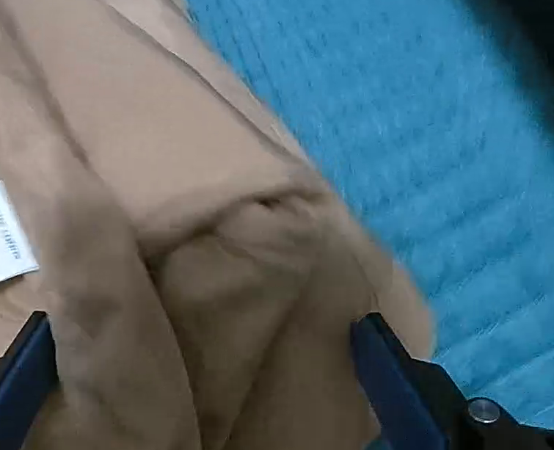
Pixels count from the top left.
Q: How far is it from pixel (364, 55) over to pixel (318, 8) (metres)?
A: Estimated: 0.036 metres.
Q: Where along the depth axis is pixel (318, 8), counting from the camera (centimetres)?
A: Estimated at 19.2 centimetres.
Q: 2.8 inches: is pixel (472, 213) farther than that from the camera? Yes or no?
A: Yes.
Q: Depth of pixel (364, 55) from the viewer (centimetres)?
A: It's 18.0 centimetres away.
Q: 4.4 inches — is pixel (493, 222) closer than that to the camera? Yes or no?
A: No.
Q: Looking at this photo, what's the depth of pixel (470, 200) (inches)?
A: Approximately 6.1 inches.
